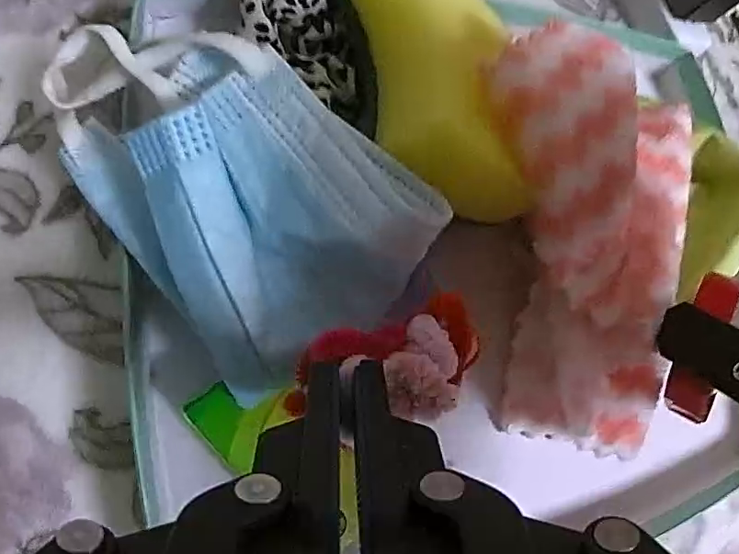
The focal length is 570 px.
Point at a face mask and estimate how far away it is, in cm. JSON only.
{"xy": [265, 217], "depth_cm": 13.9}
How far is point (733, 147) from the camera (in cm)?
21.0
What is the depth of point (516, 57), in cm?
15.3
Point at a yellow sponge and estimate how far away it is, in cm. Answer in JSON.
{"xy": [433, 34], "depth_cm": 16.5}
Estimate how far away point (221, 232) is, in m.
0.131
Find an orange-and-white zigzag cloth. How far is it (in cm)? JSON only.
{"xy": [607, 163], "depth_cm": 15.5}
